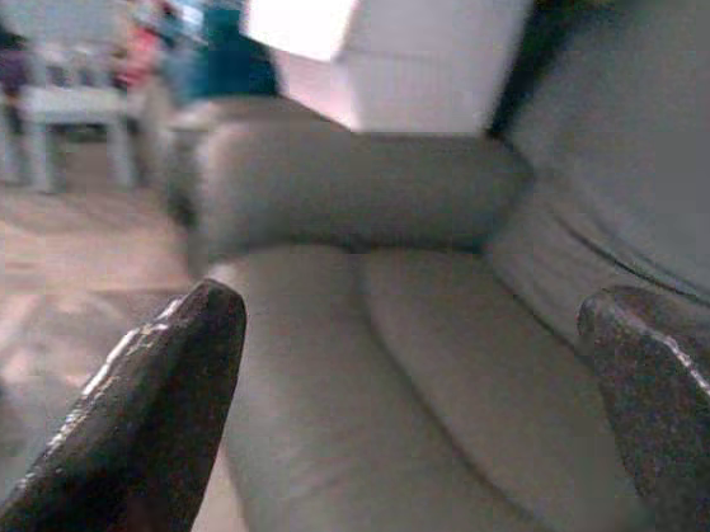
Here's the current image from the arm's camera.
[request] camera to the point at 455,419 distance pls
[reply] Approximately 0.579 m.
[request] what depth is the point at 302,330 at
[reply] Estimated at 0.667 m.
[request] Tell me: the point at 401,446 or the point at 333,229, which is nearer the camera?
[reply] Pretty sure it's the point at 401,446.
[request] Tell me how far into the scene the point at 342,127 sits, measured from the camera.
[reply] 0.911 m, roughly.
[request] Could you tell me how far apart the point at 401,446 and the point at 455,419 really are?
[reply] Best guess: 0.087 m.
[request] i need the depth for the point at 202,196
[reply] I'd estimate 0.877 m.
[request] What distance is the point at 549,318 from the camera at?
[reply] The camera is 0.768 m from the point at 549,318.
